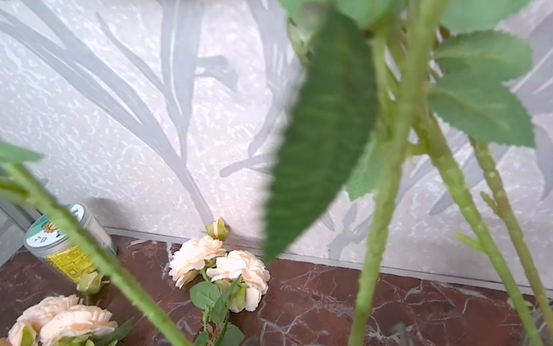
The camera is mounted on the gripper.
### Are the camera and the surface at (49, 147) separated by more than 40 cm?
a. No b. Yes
b

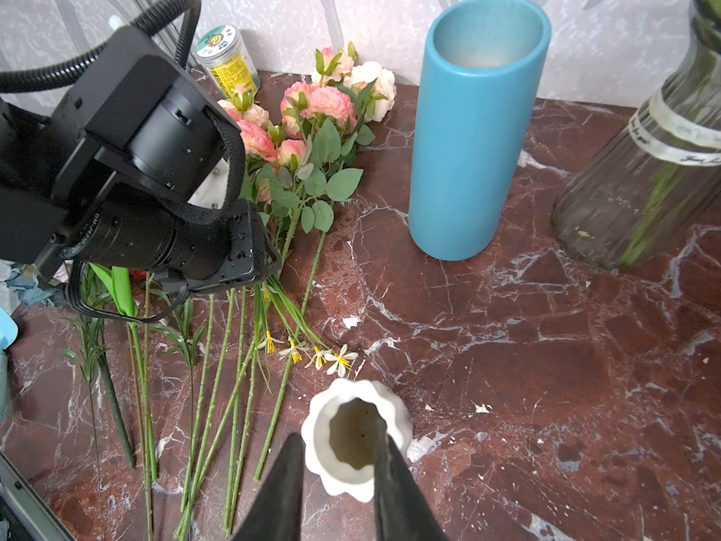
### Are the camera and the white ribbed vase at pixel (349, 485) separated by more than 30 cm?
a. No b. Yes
a

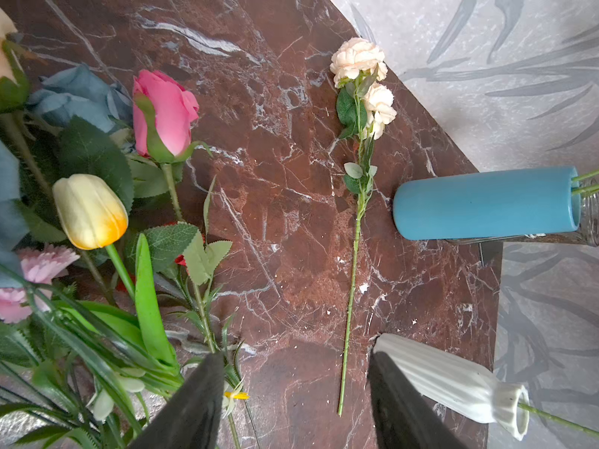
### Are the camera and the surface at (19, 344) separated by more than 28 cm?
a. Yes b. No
b

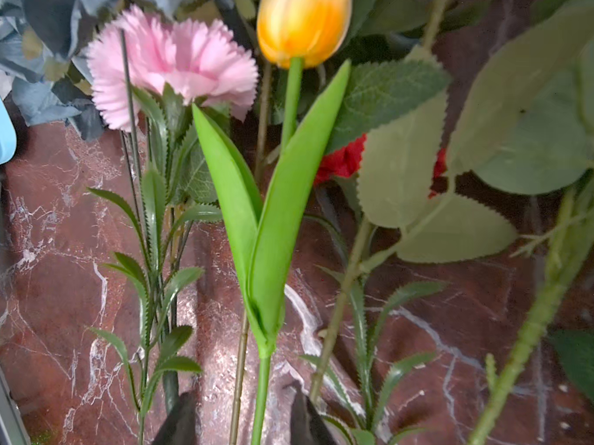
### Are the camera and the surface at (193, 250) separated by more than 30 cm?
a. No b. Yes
a

